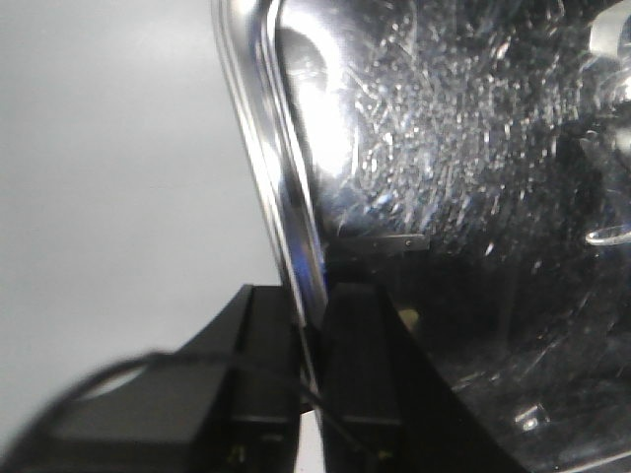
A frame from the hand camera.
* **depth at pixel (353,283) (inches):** 5.0
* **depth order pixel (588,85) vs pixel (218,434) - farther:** pixel (588,85)
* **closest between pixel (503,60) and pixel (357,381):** pixel (357,381)
